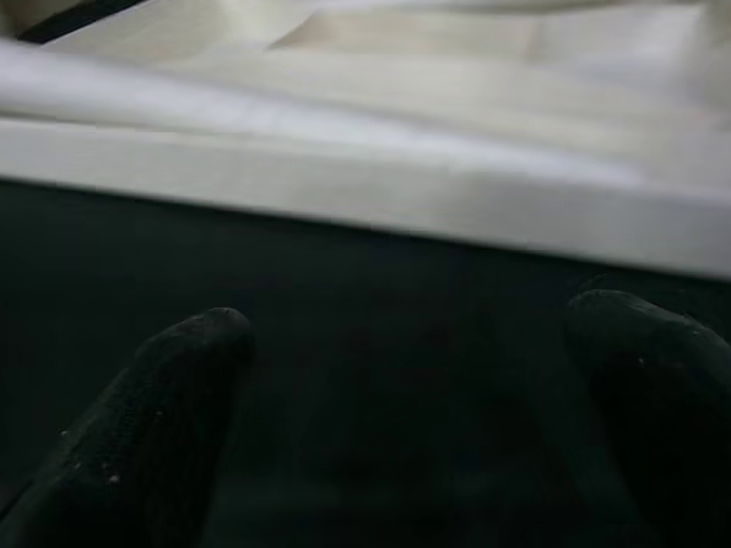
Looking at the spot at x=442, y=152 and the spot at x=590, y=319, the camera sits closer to the spot at x=590, y=319.
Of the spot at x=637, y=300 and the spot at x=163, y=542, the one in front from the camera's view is the spot at x=163, y=542.
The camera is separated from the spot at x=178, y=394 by 7 cm.
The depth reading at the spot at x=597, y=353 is 9 cm.
